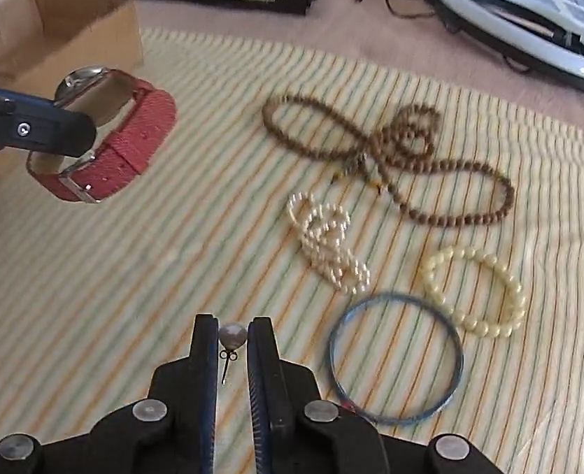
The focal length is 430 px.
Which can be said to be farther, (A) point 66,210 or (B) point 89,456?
(A) point 66,210

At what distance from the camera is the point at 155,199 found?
0.823 ft

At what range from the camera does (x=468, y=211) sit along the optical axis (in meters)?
0.261

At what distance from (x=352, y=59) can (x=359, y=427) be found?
0.358 meters

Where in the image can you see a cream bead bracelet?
(476,288)

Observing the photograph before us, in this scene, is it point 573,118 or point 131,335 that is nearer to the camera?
point 131,335

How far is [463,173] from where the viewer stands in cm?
27.6

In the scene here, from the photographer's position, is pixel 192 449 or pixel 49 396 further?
pixel 49 396

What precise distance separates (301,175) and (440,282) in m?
0.107

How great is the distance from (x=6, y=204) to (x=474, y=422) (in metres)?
0.307

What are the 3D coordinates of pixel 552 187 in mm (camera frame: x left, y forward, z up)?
(-195, 276, 33)

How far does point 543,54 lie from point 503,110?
108 millimetres

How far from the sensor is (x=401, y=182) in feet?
0.886

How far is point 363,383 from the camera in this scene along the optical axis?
0.645ft

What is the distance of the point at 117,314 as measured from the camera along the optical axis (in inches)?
8.10

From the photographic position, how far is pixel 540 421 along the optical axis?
183mm

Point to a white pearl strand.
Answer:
(326, 238)

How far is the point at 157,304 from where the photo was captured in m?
0.212

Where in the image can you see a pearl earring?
[232,335]

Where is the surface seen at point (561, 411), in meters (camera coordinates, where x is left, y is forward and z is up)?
(-0.149, 0.185, -0.094)

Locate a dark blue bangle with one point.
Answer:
(395, 358)

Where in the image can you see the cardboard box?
(75, 23)

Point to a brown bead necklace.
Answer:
[389,155]
